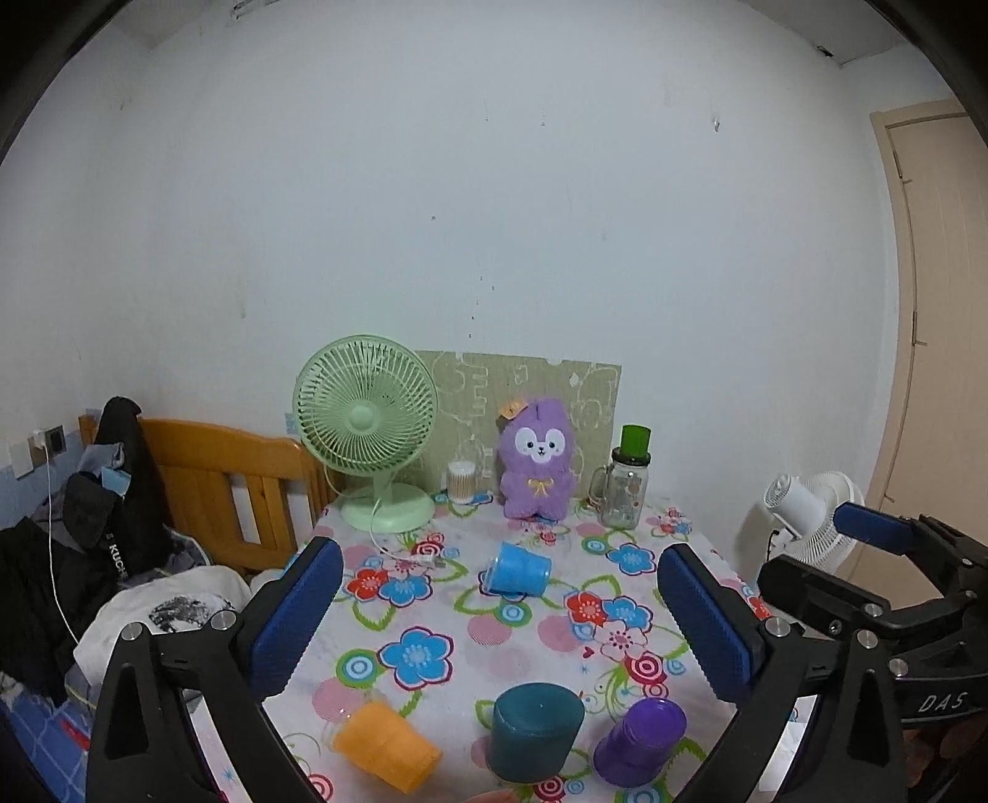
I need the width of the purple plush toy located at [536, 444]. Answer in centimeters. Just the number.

12.4

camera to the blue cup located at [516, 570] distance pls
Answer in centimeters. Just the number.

45.8

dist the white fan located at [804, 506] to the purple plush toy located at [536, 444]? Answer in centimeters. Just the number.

64.3

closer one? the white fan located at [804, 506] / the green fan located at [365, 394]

green fan

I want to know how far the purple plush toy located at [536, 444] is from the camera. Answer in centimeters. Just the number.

67.7

